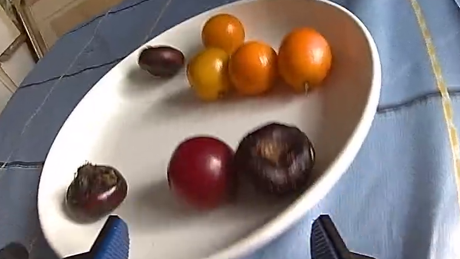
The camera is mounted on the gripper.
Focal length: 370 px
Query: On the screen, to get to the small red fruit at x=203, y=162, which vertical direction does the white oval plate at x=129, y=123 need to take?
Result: down
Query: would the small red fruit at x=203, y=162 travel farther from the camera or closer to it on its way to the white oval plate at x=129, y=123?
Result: farther
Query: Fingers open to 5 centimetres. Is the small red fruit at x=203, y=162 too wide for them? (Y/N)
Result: N.
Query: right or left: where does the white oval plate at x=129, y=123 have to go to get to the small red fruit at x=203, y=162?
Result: right
